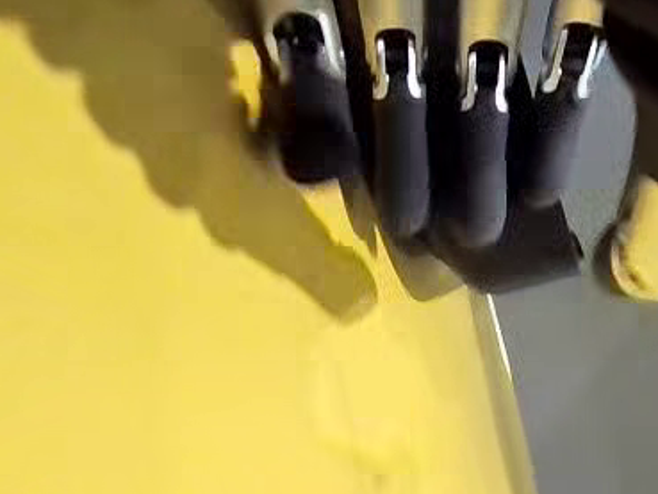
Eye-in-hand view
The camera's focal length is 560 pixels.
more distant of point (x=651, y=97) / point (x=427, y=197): point (x=427, y=197)
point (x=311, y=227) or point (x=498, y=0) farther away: point (x=311, y=227)
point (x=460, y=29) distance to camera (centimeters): 8.8
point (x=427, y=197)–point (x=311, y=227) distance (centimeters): 4.2
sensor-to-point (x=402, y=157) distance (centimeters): 9.9
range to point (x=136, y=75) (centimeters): 7.9
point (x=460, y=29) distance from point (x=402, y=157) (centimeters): 2.4
